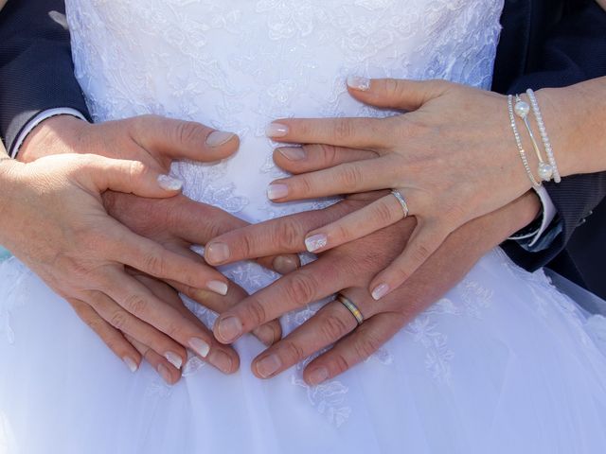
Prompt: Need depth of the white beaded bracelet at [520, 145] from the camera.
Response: 68.1 cm

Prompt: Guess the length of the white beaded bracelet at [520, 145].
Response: 6.3 cm

